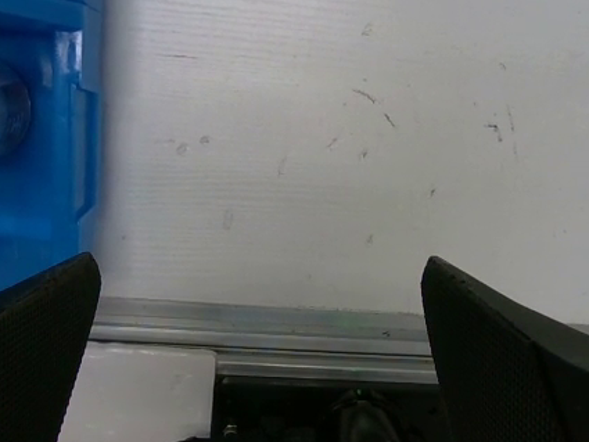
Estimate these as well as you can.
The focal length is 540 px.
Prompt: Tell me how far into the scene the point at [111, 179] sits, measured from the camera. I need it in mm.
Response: 333 mm.

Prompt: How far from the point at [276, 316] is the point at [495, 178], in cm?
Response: 16.8 cm.

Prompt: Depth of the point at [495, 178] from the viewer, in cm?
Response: 35.0 cm.

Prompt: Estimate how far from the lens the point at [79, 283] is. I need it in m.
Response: 0.135 m.

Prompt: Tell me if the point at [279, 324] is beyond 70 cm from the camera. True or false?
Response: False.

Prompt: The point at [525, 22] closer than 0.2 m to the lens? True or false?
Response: False.

